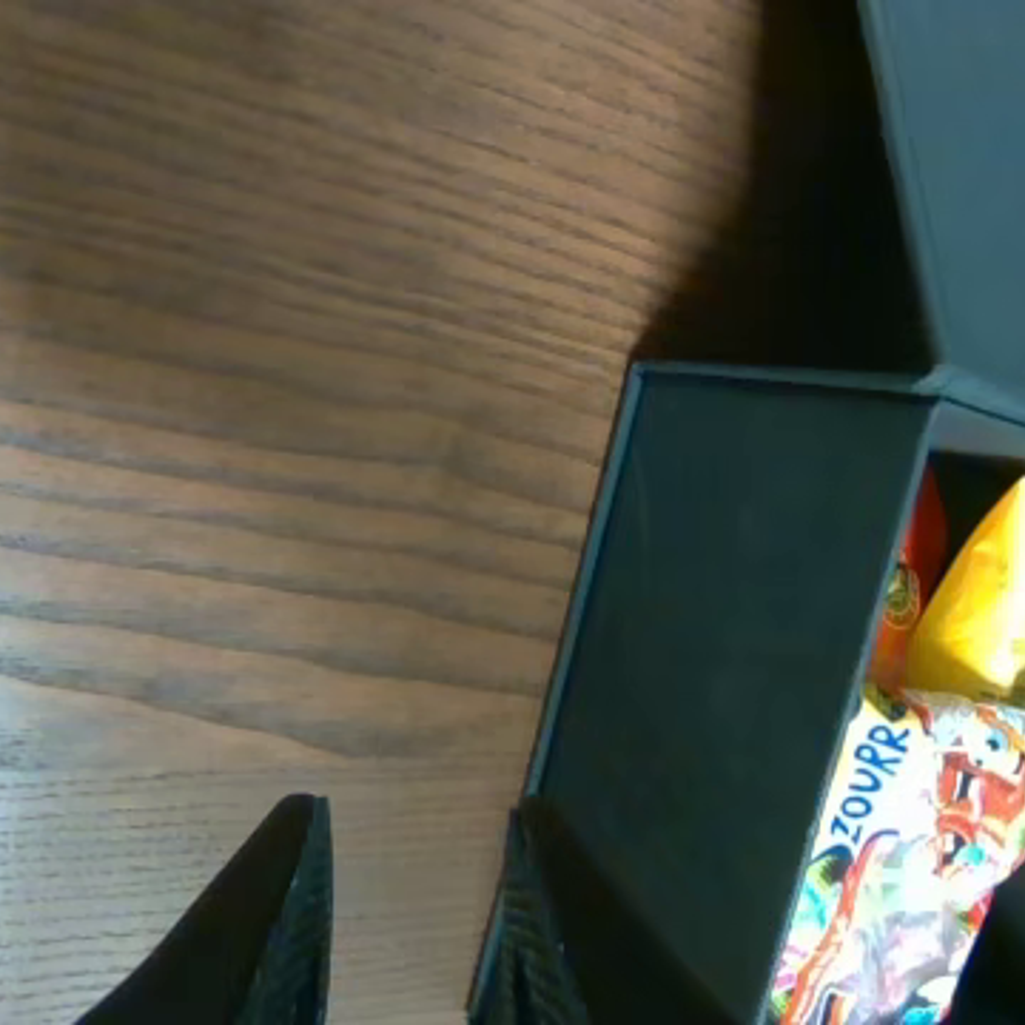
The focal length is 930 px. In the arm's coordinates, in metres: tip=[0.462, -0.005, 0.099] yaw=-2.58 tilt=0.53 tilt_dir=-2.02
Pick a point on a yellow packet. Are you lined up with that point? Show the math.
Yellow packet: at (1020, 613)
Where the gripper would land: (175, 589)
Gap right in the picture ≈ 0.205 m
Gap up in the picture ≈ -0.017 m
Picture right, in the arm's axes = (cos(yaw), sin(yaw)) = (cos(-2.58), sin(-2.58)) = (-0.846, -0.533)
Picture up, in the arm's axes = (-sin(yaw), cos(yaw)) = (0.533, -0.846)
Move = gap right × picture right + gap up × picture up = 0.205 × (-0.846, -0.533) + (-0.017) × (0.533, -0.846) = (-0.182, -0.095) m
Goal = tip + move = (0.462, -0.005) + (-0.182, -0.095) = (0.280, -0.100) m
Distance to move = √((-0.182)² + (-0.095)²) = 0.205 m
Lined up (within 0.02 m)? 0.205 ≥ 0.02, so no
